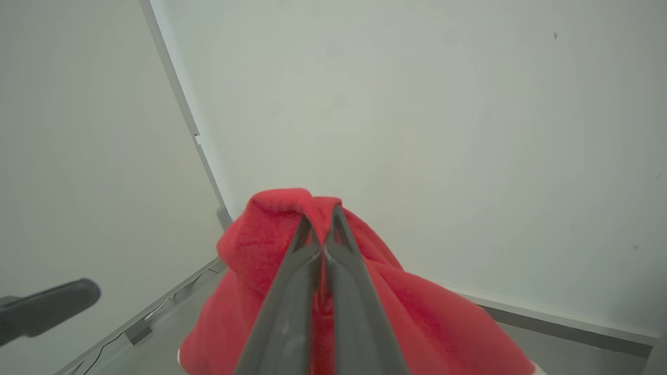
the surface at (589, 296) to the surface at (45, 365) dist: 47.6in
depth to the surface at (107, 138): 26.0in
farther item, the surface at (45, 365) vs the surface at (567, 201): The surface at (45, 365)
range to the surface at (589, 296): 18.0in
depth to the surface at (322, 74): 23.5in
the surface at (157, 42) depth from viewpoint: 29.3in
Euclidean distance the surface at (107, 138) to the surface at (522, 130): 35.9in
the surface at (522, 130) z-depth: 16.8in
